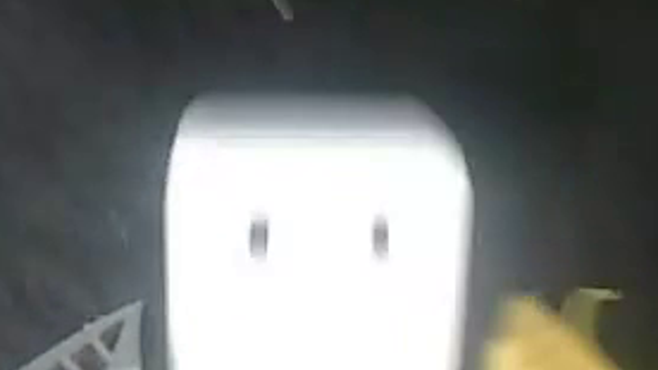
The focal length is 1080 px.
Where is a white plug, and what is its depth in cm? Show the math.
Position in the image: (318, 211)
Opposite edges: (172, 359), (458, 359)
Span in pixels = 458 - 172 = 286 px
Physical span ≈ 3.1 cm
Distance = focal length * physical span / span in pixels = 1080 * 3.1 / 286 = 11.7 cm
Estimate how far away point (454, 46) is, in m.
0.143
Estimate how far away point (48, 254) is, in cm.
15.4
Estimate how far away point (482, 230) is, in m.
0.154
